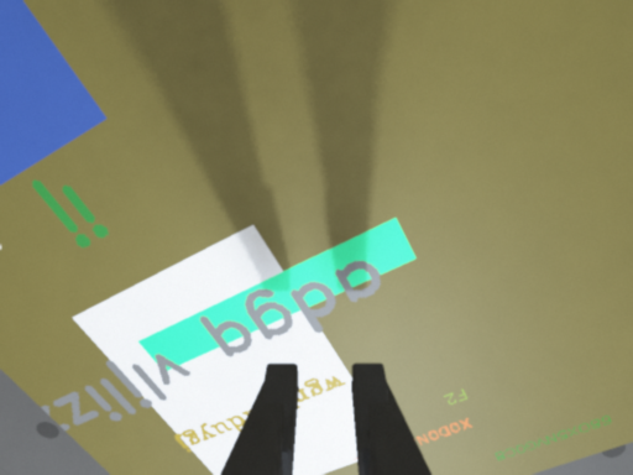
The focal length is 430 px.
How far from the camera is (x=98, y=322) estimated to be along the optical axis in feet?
0.35

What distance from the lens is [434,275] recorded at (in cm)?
9.8

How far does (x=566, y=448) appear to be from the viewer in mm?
120

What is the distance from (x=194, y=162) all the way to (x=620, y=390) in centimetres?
12.0

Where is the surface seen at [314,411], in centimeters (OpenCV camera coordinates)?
(-0.1, 4.7, 11.6)

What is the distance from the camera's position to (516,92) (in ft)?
0.27

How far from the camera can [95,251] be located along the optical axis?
9.8 cm

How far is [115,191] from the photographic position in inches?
3.61

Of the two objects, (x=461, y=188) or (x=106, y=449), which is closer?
(x=461, y=188)

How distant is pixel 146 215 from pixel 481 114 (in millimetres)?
73

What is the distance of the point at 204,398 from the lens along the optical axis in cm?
11.5

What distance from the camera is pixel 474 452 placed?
4.76 inches

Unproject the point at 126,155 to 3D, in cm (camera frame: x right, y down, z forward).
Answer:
(-3.9, -1.7, 8.8)

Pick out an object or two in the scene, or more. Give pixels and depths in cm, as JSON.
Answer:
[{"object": "box", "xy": [320, 224], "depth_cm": 9.4}]

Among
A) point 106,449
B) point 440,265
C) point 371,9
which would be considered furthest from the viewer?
point 106,449

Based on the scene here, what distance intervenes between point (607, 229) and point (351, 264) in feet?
0.18

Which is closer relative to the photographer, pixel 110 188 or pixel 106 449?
pixel 110 188
